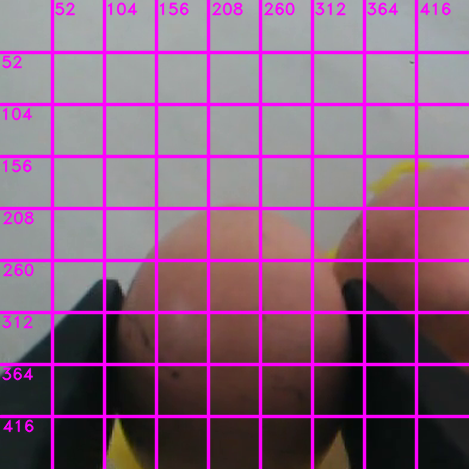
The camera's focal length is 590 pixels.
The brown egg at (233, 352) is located 34mm from the end effector's fingertips.
